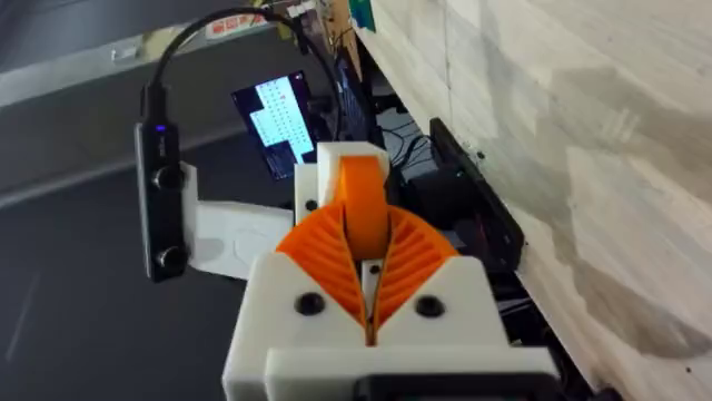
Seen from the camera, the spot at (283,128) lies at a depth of 2.40 m.
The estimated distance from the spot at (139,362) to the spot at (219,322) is 0.51 m.
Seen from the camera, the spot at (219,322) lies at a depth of 2.65 m.
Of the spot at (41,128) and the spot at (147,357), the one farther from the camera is the spot at (41,128).
